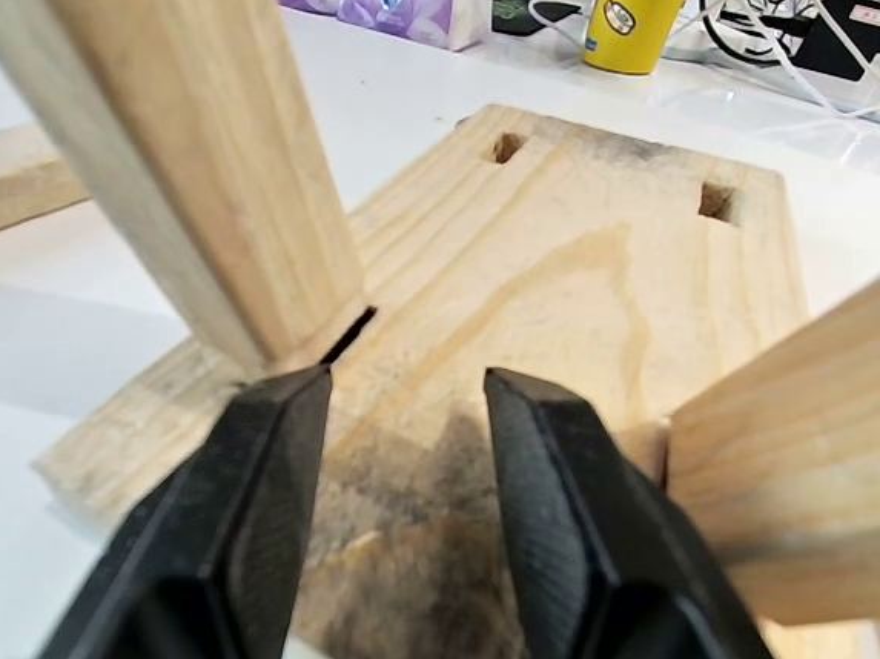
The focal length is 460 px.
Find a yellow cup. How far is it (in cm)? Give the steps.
Pixel: (636, 9)
Edges: (595, 6), (672, 27)
Span in the image = √((672 - 595)² + (27 - 6)²) = 80 px
True span ≈ 6.8 cm
Depth = focal length · true span / span in the image = 460 · 6.8 / 80 = 39.1 cm
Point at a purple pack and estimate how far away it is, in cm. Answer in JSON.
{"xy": [441, 9], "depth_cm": 38.8}
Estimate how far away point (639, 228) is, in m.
0.169
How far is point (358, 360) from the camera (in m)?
0.120
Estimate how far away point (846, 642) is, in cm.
8.1
